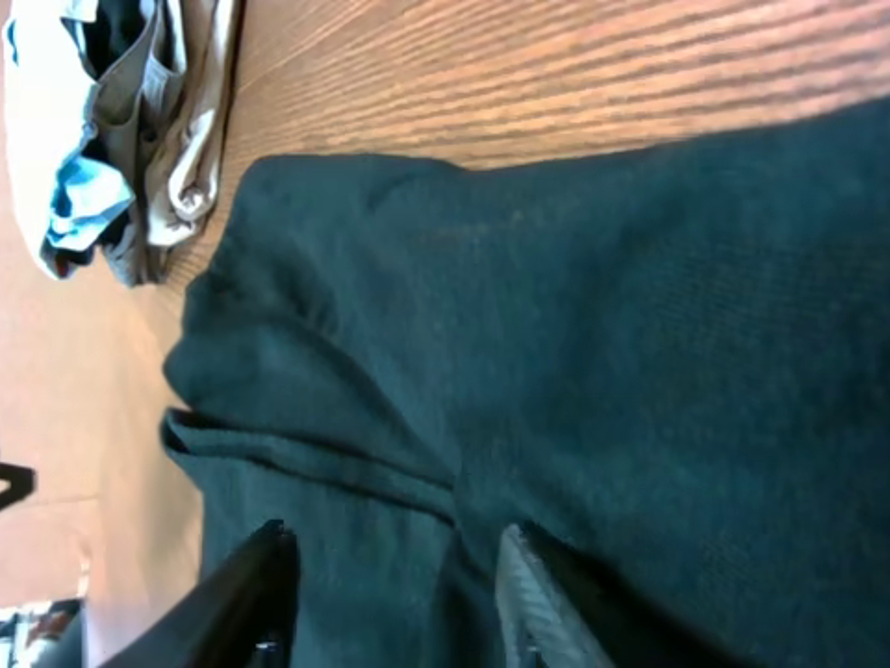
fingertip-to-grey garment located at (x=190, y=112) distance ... 39.4 centimeters
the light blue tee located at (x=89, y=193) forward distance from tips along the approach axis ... 32.9 centimeters
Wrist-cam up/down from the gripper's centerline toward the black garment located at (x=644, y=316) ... up
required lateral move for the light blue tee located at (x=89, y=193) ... left
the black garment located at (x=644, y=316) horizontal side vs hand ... right
